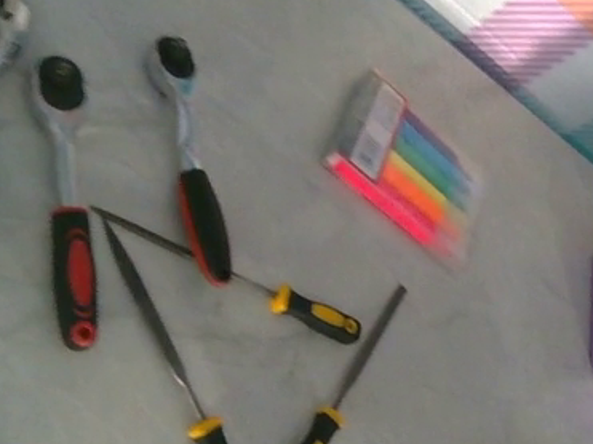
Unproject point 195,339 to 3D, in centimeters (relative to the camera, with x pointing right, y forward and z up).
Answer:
(-5.3, 32.9, -6.2)

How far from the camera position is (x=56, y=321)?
11.50 inches

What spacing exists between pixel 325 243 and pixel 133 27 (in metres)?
0.171

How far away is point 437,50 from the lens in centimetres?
55.9

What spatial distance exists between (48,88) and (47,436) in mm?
166

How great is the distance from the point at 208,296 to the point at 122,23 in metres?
0.166

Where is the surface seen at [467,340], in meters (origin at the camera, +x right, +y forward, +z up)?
(0.126, 0.452, -0.088)

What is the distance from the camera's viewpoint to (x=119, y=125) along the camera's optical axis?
0.349 metres

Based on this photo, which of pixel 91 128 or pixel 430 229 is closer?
pixel 91 128

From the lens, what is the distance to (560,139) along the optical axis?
25.27 inches

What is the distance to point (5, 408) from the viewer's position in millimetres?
267

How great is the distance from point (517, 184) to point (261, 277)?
303 millimetres

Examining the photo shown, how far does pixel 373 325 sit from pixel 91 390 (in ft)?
0.608

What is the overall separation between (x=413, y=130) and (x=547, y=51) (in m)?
0.215

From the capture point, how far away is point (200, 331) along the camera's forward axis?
0.332 m

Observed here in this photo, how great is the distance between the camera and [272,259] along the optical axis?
377 mm

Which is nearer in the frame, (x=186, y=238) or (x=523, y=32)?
(x=186, y=238)

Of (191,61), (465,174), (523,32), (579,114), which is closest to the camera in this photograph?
(191,61)

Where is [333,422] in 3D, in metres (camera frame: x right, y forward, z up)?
(0.021, 0.346, -0.113)

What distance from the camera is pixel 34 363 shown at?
0.280 metres

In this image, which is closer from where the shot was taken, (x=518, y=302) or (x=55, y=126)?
(x=55, y=126)

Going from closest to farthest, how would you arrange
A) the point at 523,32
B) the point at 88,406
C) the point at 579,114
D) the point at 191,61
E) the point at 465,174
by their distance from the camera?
1. the point at 88,406
2. the point at 191,61
3. the point at 465,174
4. the point at 523,32
5. the point at 579,114

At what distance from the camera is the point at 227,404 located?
326 mm
